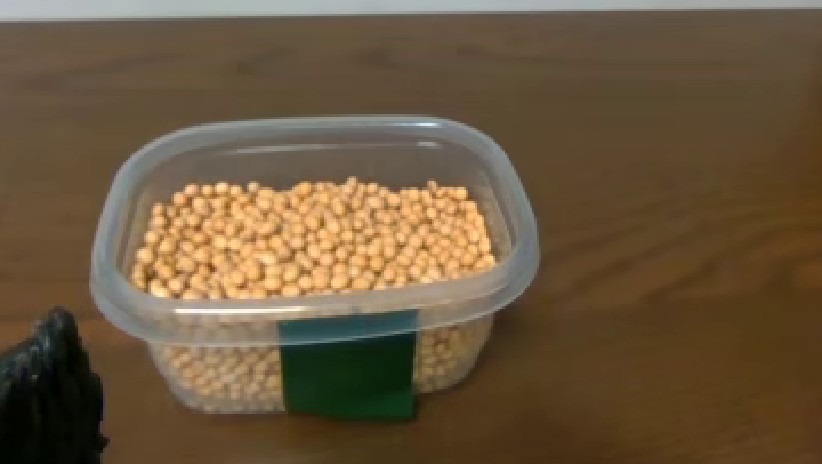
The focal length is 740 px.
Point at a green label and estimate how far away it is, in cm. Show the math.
Pixel: (348, 378)
Endpoints: (281, 365), (412, 365)
Size in the image = 412 - 281 = 131 px
Actual size ≈ 4.5 cm
Distance = focal length · actual size / size in the image = 740 · 4.5 / 131 = 25.4 cm
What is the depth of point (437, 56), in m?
0.557
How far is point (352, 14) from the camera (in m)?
0.612
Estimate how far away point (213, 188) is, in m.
0.305
